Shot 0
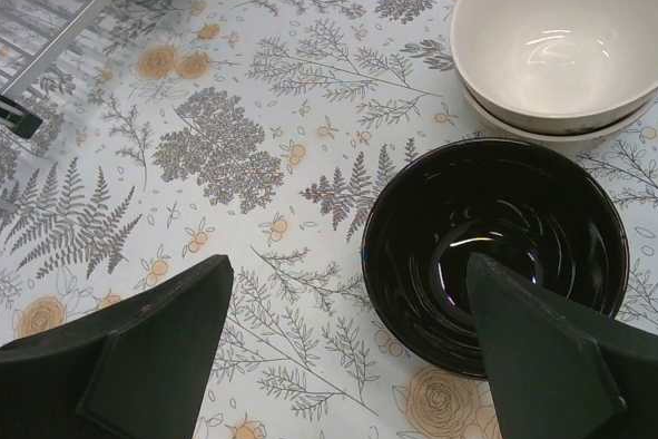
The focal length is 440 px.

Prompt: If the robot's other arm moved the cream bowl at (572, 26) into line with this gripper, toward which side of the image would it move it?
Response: left

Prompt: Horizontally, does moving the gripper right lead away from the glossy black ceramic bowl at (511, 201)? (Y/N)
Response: N

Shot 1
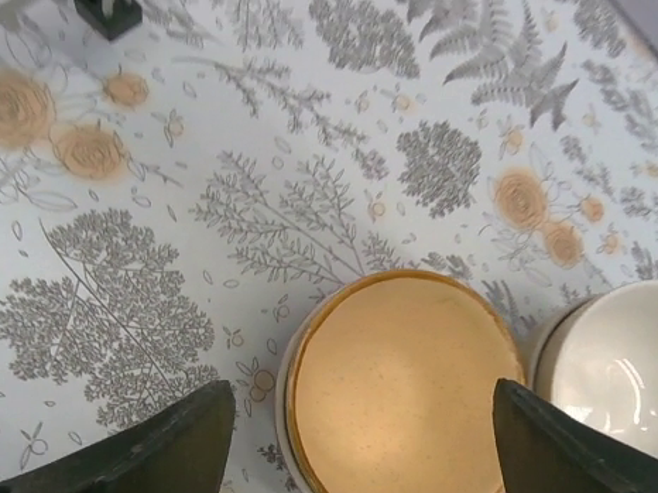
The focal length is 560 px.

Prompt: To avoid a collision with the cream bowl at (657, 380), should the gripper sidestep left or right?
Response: left

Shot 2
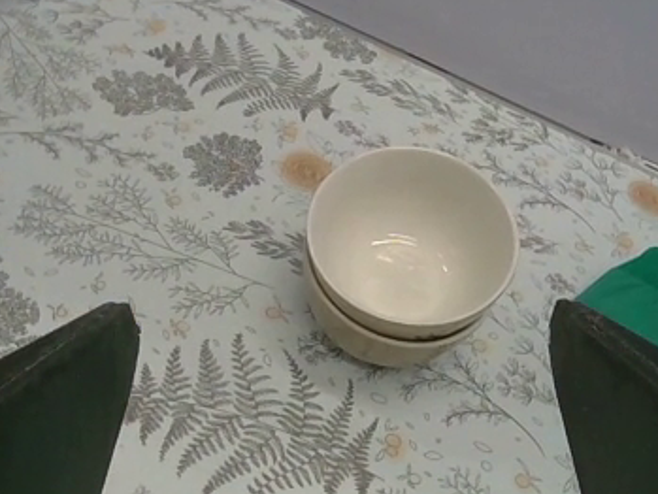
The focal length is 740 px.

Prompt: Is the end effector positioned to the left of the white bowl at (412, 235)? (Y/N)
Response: Y

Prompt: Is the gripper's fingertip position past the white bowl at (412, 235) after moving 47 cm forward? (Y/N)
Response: Y

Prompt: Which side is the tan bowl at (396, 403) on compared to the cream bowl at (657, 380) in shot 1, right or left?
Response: left

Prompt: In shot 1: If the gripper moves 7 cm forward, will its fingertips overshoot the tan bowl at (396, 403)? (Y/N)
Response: Y

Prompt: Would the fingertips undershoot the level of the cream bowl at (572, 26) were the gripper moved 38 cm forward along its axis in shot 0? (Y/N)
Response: N

